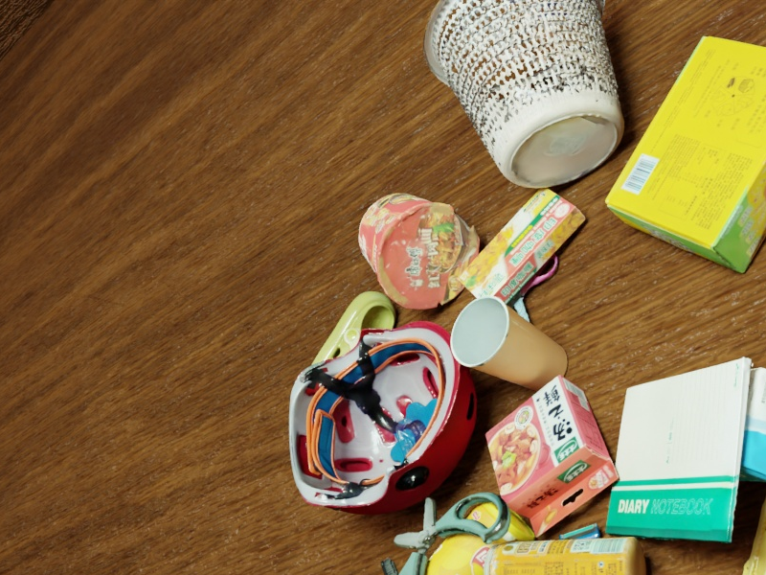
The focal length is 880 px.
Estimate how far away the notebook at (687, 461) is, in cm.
78.9
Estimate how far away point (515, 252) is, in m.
1.029
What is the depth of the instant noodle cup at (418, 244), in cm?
111.8
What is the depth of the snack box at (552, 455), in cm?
91.1
